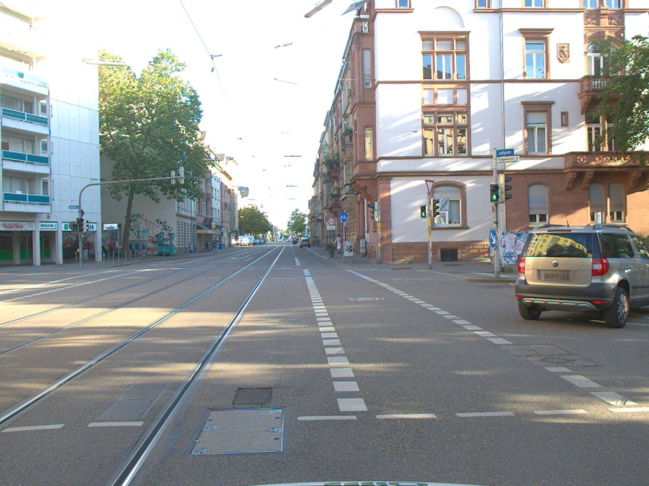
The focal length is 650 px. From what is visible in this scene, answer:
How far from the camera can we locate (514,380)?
6.89m

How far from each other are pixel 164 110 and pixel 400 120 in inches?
1321

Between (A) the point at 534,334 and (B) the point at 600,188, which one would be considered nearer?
(A) the point at 534,334

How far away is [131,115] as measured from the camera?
65714mm

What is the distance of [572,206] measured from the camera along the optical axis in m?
36.9

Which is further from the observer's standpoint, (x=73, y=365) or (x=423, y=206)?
(x=423, y=206)

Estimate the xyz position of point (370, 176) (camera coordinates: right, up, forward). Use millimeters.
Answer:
(2655, 3661, 37927)

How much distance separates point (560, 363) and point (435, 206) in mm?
23715

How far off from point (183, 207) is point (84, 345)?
69113 mm

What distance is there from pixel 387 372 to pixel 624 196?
34.3m

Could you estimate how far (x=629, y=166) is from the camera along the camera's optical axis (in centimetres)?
3591

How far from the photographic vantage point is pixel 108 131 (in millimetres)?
62526

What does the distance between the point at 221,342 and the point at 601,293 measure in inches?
236

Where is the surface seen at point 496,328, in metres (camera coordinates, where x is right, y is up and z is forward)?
(2.80, -1.33, 10.62)

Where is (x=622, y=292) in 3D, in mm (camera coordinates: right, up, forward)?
(4888, -780, 10643)

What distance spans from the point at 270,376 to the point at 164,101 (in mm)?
61668

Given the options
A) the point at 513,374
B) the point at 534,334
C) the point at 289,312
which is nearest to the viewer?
the point at 513,374

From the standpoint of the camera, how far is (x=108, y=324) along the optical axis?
12.4m

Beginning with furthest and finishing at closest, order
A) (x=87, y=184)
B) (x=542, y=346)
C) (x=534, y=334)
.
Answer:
(x=87, y=184), (x=534, y=334), (x=542, y=346)

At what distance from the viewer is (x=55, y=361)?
866cm

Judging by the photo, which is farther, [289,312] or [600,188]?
[600,188]

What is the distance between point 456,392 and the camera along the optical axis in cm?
644

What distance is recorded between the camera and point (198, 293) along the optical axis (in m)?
19.4
